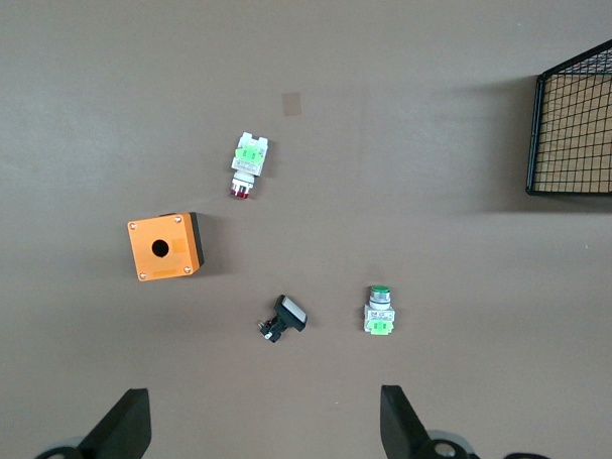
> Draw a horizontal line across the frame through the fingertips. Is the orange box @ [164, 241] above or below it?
above
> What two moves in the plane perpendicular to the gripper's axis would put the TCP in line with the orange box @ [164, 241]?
left by 0.15 m, up by 0.04 m
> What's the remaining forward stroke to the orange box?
0.33 m
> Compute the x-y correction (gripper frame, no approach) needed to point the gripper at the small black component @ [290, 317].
right by 0.01 m, down by 0.07 m
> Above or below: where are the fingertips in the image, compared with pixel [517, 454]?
above
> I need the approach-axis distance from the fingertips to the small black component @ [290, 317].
0.36 m
